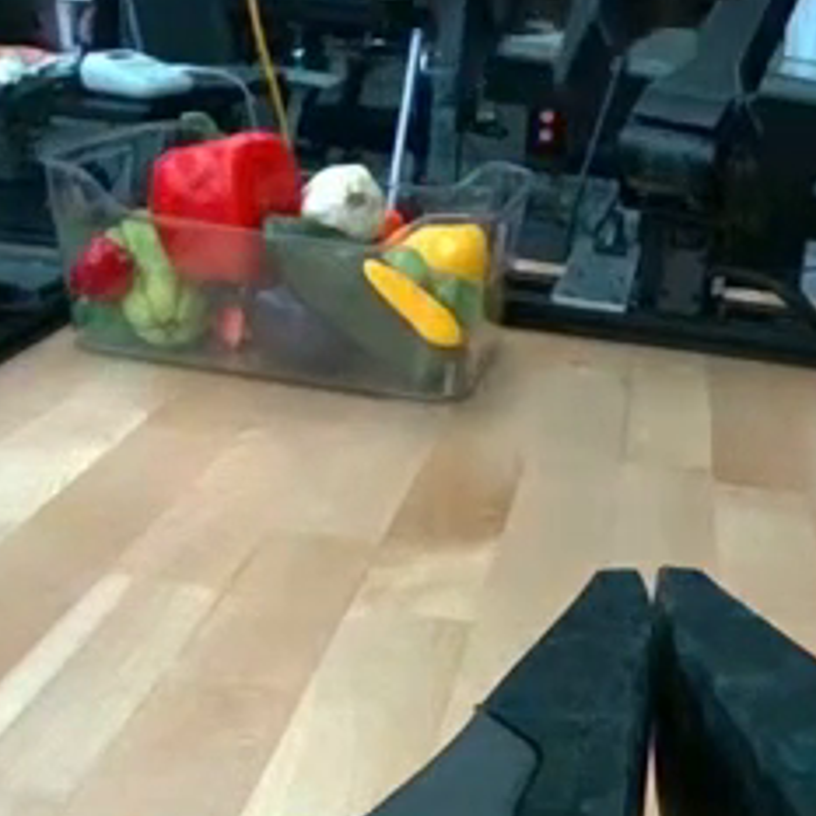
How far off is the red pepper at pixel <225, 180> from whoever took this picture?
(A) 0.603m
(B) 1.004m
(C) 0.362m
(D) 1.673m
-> A
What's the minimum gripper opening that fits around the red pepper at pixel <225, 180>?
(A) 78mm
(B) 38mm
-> A
